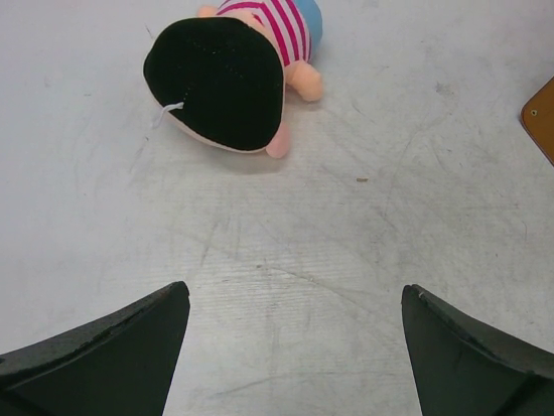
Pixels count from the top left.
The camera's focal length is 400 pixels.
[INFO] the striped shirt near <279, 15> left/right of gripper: left
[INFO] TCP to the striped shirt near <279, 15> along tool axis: 26.3 cm
